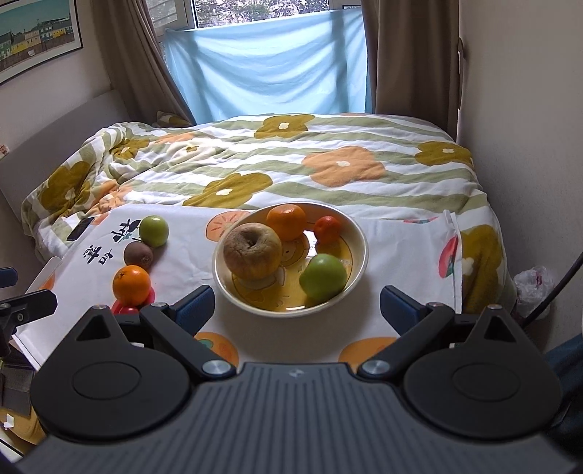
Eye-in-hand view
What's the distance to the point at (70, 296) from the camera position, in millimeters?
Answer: Roughly 352 mm.
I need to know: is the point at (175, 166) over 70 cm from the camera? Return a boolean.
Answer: True
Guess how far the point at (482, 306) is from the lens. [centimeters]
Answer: Roughly 48.8 cm.
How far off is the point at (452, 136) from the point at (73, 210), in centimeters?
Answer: Roughly 191.9 cm.
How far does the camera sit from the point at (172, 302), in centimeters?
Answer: Roughly 33.9 cm.
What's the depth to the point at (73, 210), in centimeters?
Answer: Roughly 90.4 cm.
